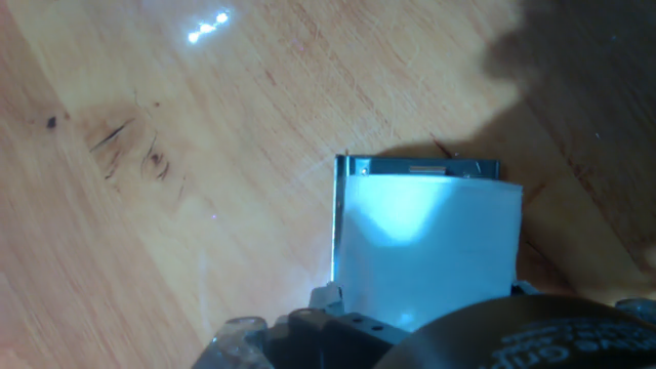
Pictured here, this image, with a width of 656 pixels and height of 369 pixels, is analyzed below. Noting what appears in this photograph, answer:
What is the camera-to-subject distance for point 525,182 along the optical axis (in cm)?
29.4

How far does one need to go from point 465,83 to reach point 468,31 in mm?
33

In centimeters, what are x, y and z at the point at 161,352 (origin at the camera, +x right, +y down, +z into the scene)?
(-12.6, 12.0, 33.9)

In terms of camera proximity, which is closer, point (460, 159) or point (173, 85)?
point (460, 159)

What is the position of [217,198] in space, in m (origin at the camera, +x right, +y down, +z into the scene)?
(-0.084, 0.008, 0.331)

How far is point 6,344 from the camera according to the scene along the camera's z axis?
362mm

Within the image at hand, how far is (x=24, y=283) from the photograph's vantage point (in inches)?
14.14

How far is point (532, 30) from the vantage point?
11.52 inches

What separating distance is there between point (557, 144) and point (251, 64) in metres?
0.209

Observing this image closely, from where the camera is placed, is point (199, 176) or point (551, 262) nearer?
point (551, 262)

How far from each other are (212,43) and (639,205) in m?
0.298

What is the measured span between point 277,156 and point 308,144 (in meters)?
0.024

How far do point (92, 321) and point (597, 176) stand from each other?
36.4 cm

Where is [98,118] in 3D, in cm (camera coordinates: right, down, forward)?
(-17.6, -5.2, 34.7)

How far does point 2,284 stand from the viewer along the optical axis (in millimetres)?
363

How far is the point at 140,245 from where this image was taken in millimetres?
342

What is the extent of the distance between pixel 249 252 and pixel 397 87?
152mm

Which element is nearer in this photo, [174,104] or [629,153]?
[629,153]

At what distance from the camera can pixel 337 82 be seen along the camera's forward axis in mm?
315

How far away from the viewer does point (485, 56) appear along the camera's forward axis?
0.976ft

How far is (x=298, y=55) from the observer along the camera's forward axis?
32.0 centimetres
